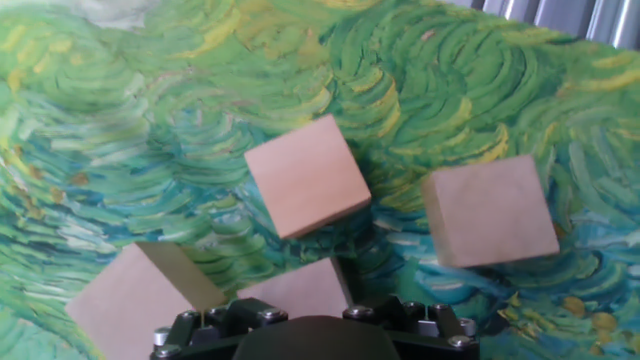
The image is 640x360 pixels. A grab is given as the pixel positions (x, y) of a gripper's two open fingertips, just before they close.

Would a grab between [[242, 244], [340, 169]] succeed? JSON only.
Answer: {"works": false, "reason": "finger_hits_object"}

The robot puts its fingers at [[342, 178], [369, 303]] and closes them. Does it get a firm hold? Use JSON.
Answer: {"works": false, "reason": "finger_hits_object"}

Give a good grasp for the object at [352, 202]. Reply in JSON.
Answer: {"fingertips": [[255, 208], [367, 156]]}

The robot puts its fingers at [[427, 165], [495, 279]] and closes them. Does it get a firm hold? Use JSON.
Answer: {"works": true}

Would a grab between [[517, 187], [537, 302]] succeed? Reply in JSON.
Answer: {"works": false, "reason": "finger_hits_object"}

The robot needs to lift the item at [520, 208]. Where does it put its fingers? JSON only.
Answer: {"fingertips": [[457, 150], [505, 284]]}

